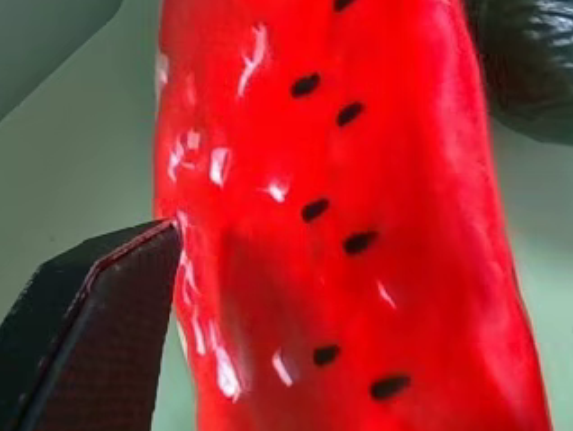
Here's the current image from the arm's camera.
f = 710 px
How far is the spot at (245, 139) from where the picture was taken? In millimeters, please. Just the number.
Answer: 109
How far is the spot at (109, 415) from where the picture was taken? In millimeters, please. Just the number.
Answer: 76
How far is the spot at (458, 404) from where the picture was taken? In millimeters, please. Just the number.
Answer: 83
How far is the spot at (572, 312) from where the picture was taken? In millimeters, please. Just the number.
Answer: 159
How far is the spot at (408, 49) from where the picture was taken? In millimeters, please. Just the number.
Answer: 94
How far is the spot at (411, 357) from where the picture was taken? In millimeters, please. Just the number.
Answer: 87
